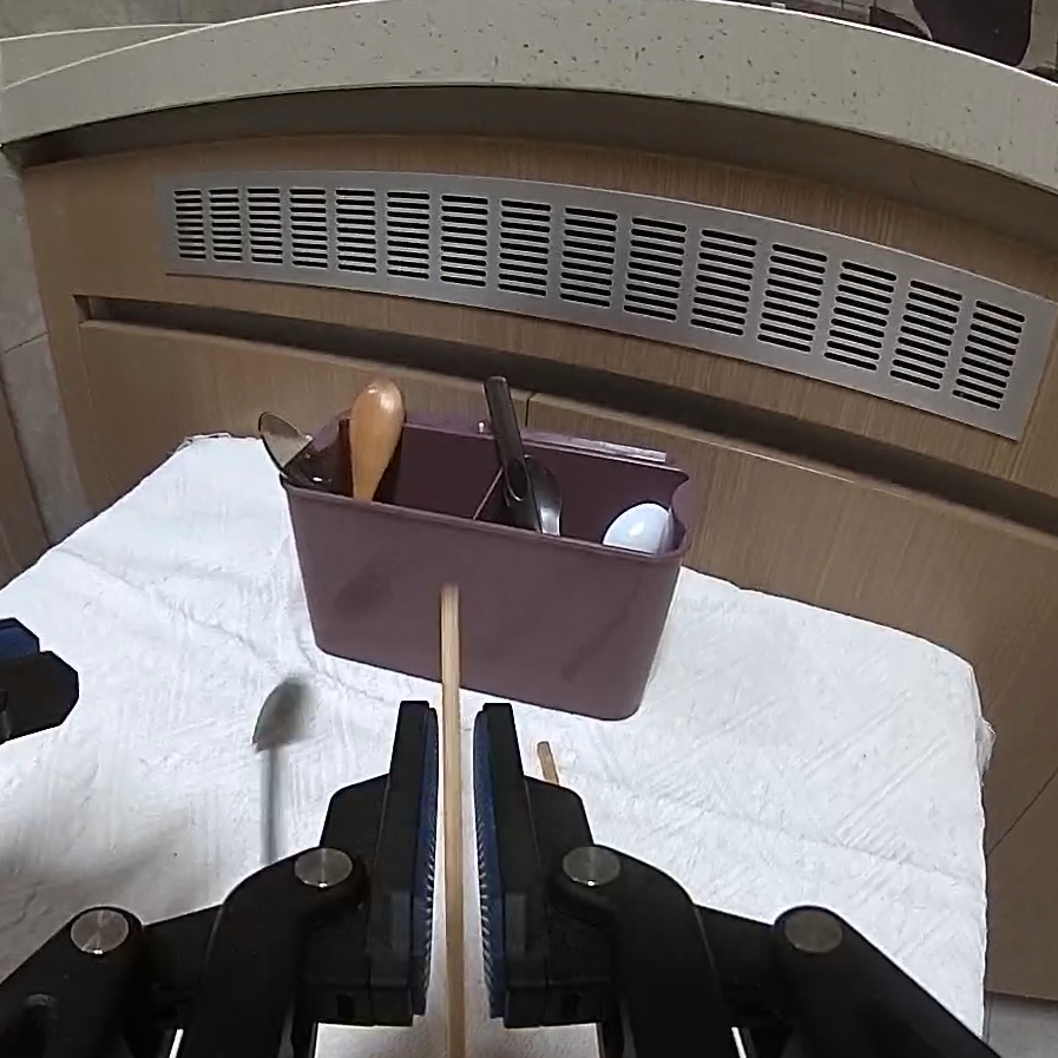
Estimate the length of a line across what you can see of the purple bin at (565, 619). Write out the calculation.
True size ≈ 17.9 cm
Edges: (290, 516), (673, 595)
Apparent size = √((673 − 290)² + (595 − 516)²) = 391 px
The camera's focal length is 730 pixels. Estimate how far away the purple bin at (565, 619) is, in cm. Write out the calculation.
Distance from the camera = focal length × true size ÷ apparent size = 730 × 17.9 ÷ 391 = 33.4 cm
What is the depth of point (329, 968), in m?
0.07
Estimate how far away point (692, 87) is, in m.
0.29
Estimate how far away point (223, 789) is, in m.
0.33
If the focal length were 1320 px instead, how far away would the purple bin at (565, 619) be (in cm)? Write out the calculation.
Distance from the camera = focal length × true size ÷ apparent size = 1320 × 17.9 ÷ 391 = 60.4 cm
